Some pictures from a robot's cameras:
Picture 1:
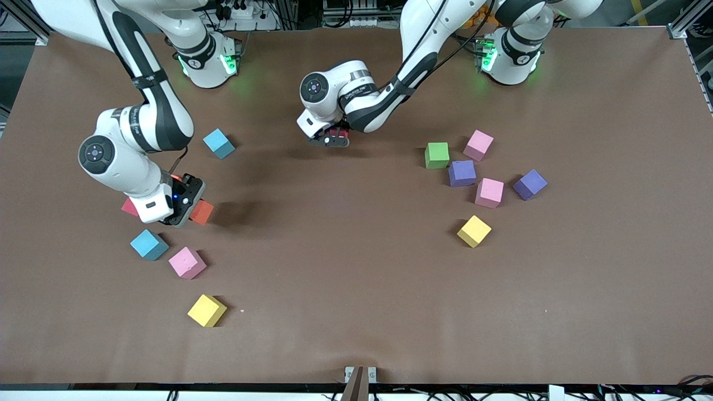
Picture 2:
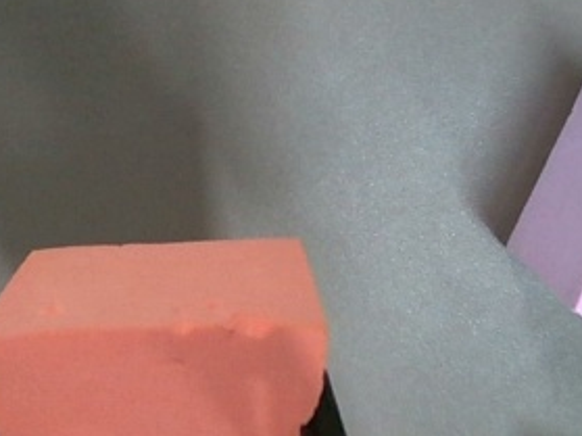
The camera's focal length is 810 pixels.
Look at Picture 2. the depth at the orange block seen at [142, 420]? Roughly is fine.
138 millimetres
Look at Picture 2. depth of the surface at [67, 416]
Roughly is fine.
136 millimetres
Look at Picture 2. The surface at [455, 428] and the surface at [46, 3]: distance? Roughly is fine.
194 millimetres
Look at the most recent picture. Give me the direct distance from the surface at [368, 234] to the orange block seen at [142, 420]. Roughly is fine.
142 millimetres
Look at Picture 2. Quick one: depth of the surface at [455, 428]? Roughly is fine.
284 millimetres
